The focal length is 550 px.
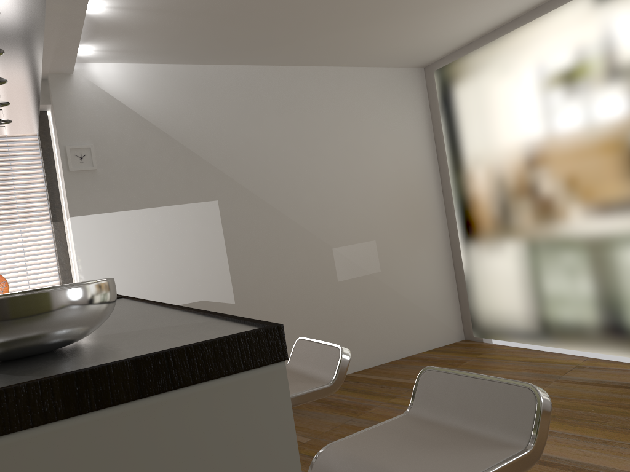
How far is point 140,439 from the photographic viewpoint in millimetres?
706

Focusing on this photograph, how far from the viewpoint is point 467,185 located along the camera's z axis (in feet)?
16.8

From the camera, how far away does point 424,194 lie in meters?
5.35

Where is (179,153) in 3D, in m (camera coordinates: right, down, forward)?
(-1.06, -0.64, 4.25)

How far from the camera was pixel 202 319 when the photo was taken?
3.40 ft

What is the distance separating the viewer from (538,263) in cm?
452

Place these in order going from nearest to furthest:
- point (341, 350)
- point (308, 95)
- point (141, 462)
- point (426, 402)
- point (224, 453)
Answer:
point (141, 462) → point (224, 453) → point (426, 402) → point (341, 350) → point (308, 95)

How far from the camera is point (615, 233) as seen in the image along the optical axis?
12.8ft

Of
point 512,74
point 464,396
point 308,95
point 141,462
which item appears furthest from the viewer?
point 308,95

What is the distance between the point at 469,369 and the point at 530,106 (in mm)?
2174

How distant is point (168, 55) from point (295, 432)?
150 inches

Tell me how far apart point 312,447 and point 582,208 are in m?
2.64

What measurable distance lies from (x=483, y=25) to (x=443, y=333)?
111 inches

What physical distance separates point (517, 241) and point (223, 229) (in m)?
2.49

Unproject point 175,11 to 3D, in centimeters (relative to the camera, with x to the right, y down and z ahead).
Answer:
(-86, -139, 337)

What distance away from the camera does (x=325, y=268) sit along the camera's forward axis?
4.78m

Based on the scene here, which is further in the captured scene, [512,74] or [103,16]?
[512,74]

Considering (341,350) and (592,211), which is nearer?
(341,350)

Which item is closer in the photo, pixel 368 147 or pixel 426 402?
pixel 426 402

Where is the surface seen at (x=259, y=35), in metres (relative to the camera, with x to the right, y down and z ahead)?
(-0.40, -1.45, 3.96)

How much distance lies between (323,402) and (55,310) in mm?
3498

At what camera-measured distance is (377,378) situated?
455cm

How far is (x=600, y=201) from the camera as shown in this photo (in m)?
3.97
